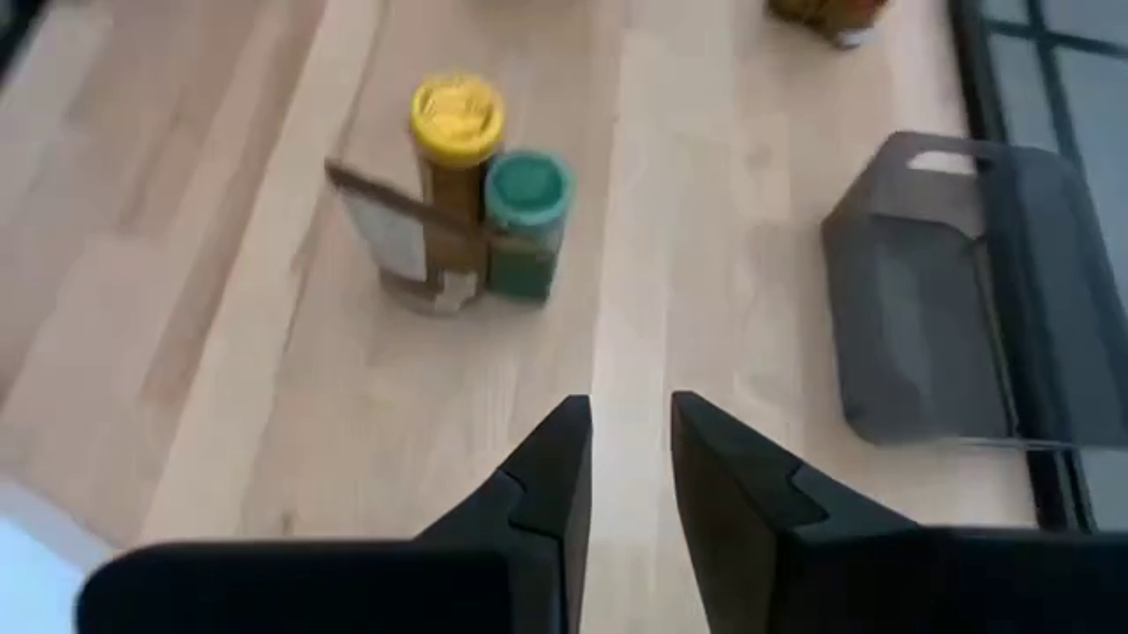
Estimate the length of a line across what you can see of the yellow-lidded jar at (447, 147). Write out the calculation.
True span ≈ 4.2 cm
Edges: (414, 144), (496, 152)
Span in pixels = sqrt((496 - 414)^2 + (152 - 144)^2) = 82 px
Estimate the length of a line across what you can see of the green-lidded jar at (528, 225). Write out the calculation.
True span ≈ 4.0 cm
Edges: (487, 217), (563, 232)
Span in pixels = sqrt((563 - 487)^2 + (232 - 217)^2) = 77 px
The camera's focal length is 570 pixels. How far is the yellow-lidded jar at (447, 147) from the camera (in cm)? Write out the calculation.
Distance from the camera = focal length * true span / span in pixels = 570 * 4.2 / 82 = 29.2 cm
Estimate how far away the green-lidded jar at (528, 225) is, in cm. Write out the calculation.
Distance from the camera = focal length * true span / span in pixels = 570 * 4.0 / 77 = 29.6 cm
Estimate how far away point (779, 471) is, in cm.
7.4
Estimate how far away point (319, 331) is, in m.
0.35
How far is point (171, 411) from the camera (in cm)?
32.3
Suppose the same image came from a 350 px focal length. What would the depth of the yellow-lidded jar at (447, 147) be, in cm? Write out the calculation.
Distance from the camera = focal length * true span / span in pixels = 350 * 4.2 / 82 = 17.9 cm
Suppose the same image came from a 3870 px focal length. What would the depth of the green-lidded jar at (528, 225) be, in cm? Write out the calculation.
Distance from the camera = focal length * true span / span in pixels = 3870 * 4.0 / 77 = 201.0 cm
